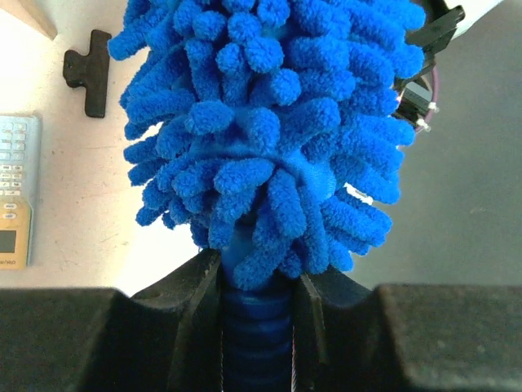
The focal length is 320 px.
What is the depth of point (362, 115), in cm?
9.3
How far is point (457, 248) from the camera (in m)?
0.413
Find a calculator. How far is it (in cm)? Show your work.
Location: (20, 132)
Edges: (20, 117), (20, 269)
Size in pixels = 269 − 117 = 152 px
True size ≈ 15.9 cm
Distance = focal length × true size / size in pixels = 320 × 15.9 / 152 = 33.5 cm
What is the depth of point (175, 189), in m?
0.094
